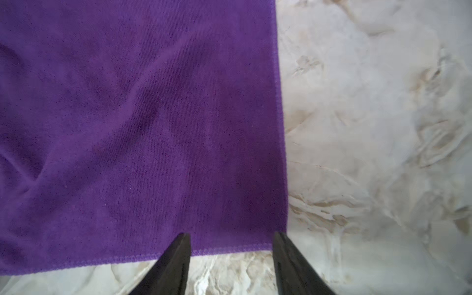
Is it a move to the right to line the TCP up with the dishcloth at (140, 128)?
No.
Tell me the distance from the viewpoint to the dishcloth at (140, 128). (Unit: centimetres) Use a full sentence.
The camera sees the dishcloth at (140, 128) at a depth of 14.9 centimeters.
